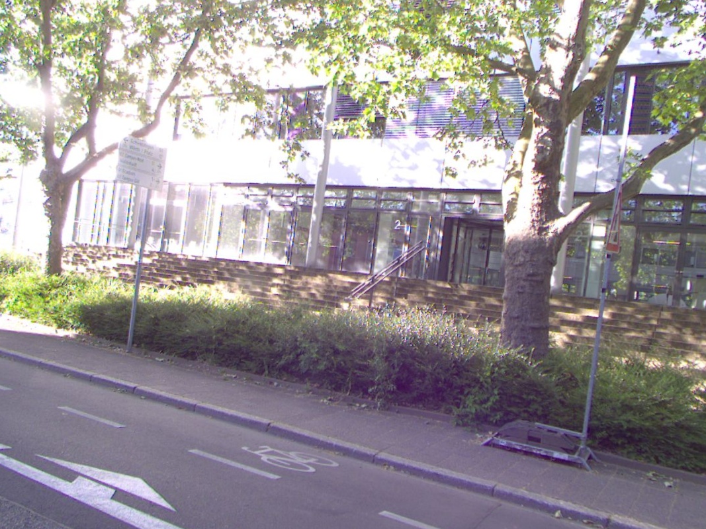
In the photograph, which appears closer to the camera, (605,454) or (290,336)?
(605,454)

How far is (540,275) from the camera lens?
867cm

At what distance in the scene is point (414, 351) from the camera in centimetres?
879

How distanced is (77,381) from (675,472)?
750 cm

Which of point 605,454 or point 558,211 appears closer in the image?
point 605,454

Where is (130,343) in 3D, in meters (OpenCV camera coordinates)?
(-3.85, 1.32, 11.09)

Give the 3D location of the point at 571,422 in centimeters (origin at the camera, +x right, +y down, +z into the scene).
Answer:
(256, 179, 772)

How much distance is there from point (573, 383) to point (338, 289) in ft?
34.4

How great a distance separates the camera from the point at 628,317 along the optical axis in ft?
49.5

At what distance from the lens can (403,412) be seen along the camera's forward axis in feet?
28.4

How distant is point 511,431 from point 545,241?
2611mm

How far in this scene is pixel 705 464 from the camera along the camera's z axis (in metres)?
7.14

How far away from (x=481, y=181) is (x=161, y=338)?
1387cm

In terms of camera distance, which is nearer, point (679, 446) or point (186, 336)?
point (679, 446)

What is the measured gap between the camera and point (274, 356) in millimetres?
9953

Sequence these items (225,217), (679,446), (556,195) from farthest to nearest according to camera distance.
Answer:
(225,217)
(556,195)
(679,446)

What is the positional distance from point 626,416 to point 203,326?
657 cm

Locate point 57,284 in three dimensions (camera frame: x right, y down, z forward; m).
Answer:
(-6.18, 0.39, 13.36)

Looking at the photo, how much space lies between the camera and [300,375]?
32.2ft

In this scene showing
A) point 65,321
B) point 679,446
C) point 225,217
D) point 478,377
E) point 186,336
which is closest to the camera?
point 679,446

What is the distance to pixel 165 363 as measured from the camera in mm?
10665

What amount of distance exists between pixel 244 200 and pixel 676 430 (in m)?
21.9

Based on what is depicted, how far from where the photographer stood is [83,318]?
12099 millimetres
